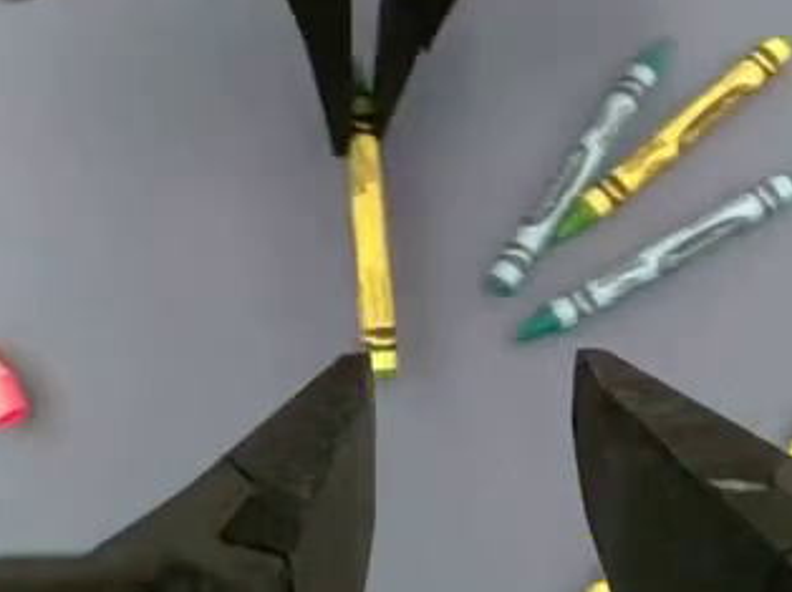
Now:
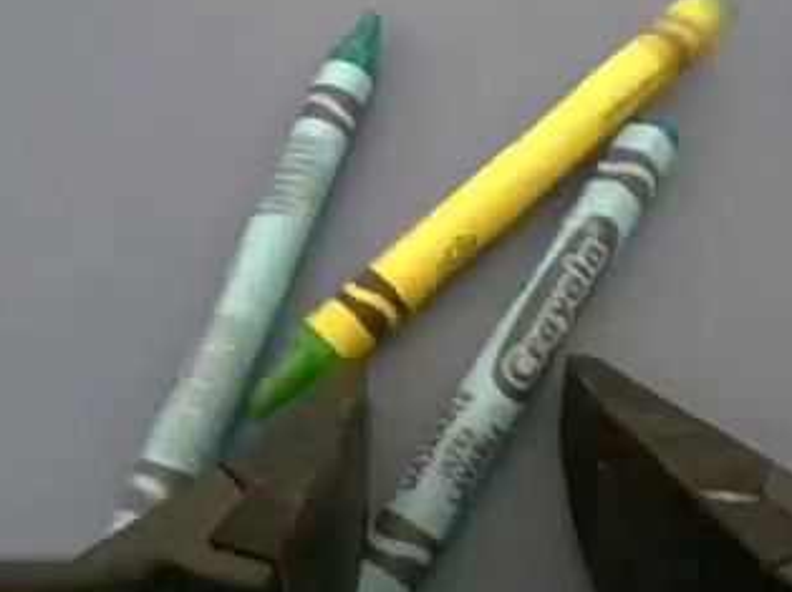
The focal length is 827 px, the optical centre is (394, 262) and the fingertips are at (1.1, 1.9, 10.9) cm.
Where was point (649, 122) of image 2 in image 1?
[789, 176]
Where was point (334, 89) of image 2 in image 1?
[637, 79]
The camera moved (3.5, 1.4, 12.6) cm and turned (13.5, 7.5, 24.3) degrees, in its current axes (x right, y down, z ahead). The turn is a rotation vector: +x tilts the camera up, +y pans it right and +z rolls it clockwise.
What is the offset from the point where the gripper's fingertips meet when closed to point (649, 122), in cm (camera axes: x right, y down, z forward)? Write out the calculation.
In image 1: (789, 176)
Lens distortion: small
With the camera's turn undone = (789, 176) rotated by (-13.5, -7.5, -24.3) degrees = (635, 242)
Parallax in y = 242 − 122 = 120 px
Pixels from centre = 242 − 262 = -20 px
Depth = (focal length × move down − pixels from centre × move ahead) ÷ parallax = (827 × 1.4 − (-20) × 12.6) ÷ 120 = (1157.8 − (-252)) ÷ 120 = 1409.8 ÷ 120 = 11.7 cm
Right of the camera = (x − centre x) × depth ÷ focal length = (649 − 394) × 11.7 ÷ 827 = 3.6 cm
Down from the camera = (y − centre y) × depth ÷ focal length = (122 − 262) × 11.7 ÷ 827 = -2.0 cm
From the fingertips = (right, down, depth) − fingertips = (3.6, -2.0, 11.7) − (1.1, 1.9, 10.9) = (2.5, -3.9, 0.8) cm
Between the fingers? no
